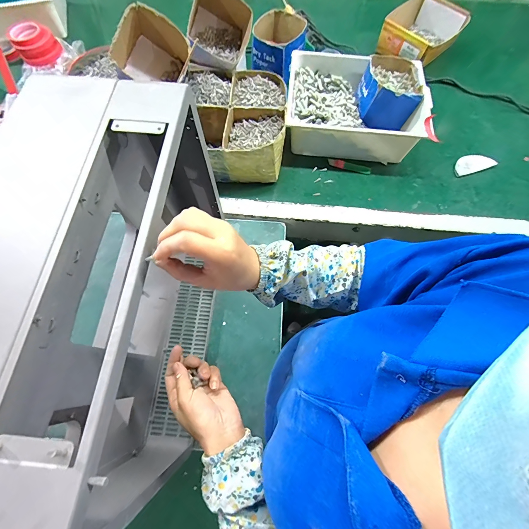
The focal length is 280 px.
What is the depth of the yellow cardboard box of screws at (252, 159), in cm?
71.9
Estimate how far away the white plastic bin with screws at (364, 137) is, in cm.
77.7
